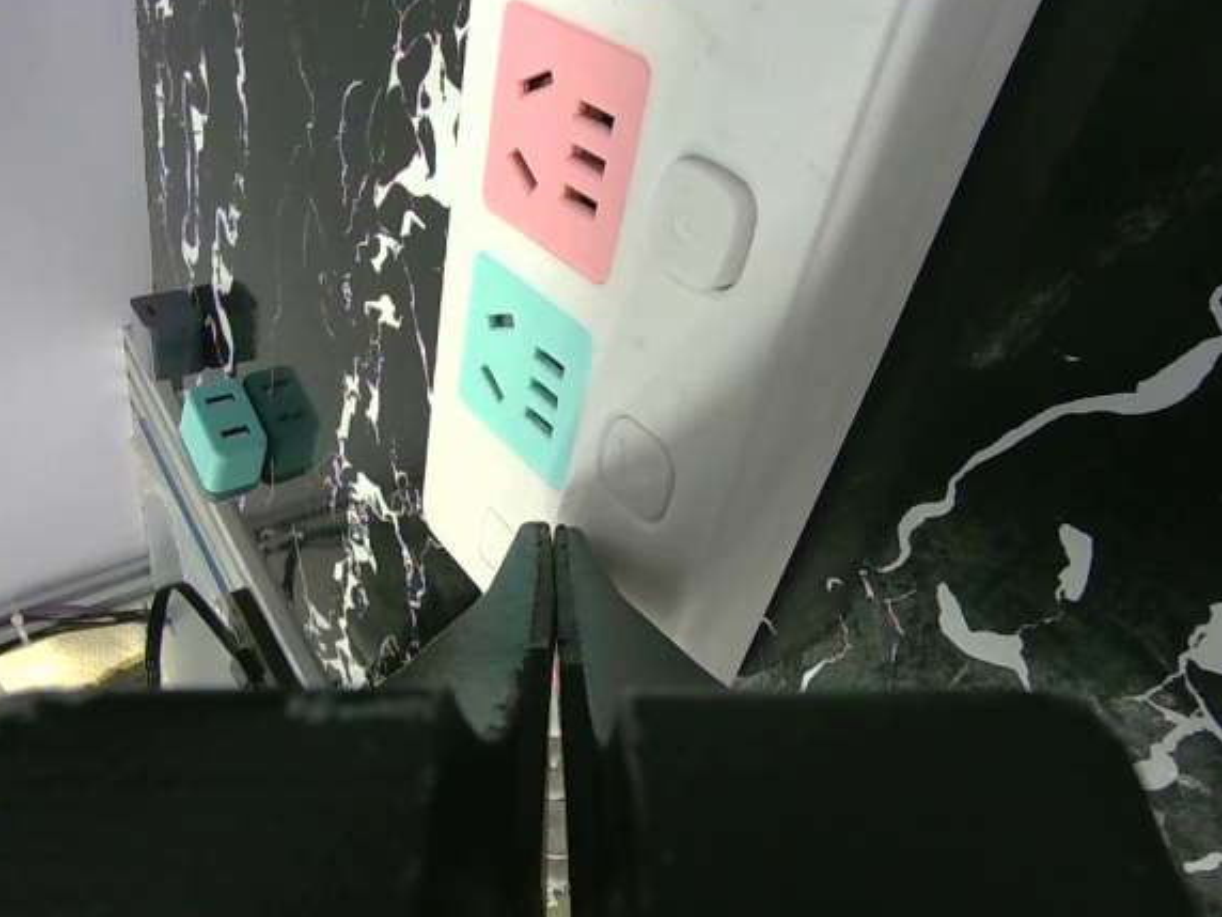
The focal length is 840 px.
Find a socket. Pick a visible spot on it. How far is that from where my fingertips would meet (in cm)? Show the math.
Where the fingertips would meet: at (556, 539), depth ≈ 14.9 cm
Socket: at (569, 105), depth ≈ 12.1 cm
Forward = object depth - fingertip depth = 12.1 - 14.9 = -2.8 cm
Right of the fingertips ≈ 0.2 cm
Down from the fingertips ≈ -6.6 cm
Distance = √(forward² + right² + down²) = √((-2.8)² + 0.2² + (-6.6)²) = 7.2 cm
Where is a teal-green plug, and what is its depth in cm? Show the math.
Position in the image: (223, 432)
Edges: (201, 385), (247, 491)
Size in the image = √((247 - 201)² + (491 - 385)²) = 116 px
Actual size ≈ 5.3 cm
Depth = focal length · actual size / size in the image = 840 · 5.3 / 116 = 38.4 cm
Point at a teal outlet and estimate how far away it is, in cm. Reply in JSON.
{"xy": [526, 355], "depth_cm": 14.7}
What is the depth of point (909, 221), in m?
0.101
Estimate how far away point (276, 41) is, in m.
0.262
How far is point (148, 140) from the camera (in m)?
0.400
